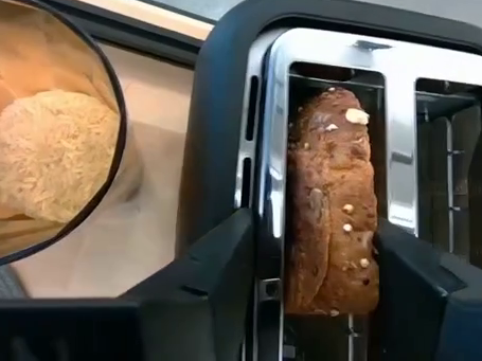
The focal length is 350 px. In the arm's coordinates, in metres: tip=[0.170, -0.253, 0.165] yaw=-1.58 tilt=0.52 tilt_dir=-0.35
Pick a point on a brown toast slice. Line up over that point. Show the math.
Brown toast slice: at (332, 206)
Going straight down, the gripper lands at: (311, 229)
Gap right in the image ≈ 0.000 m
Gap up in the image ≈ 0.006 m
Image right, in the arm's axes = (cos(yaw), sin(yaw)) = (cos(-1.58), sin(-1.58)) = (-0.009, -1.000)
Image up, in the arm's axes = (-sin(yaw), cos(yaw)) = (1.000, -0.009)
Move = gap right * image right + gap up * image up = 0.000 * (-0.009, -1.000) + 0.006 * (1.000, -0.009) = (0.006, 0.000) m
Target = tip + move = (0.170, -0.253) + (0.006, 0.000) = (0.176, -0.253) m
Distance to move = sqrt(0.006^2 + 0.000^2) = 0.006 m
Lined up already (within 0.02 m)? 0.006 < 0.02, so yes
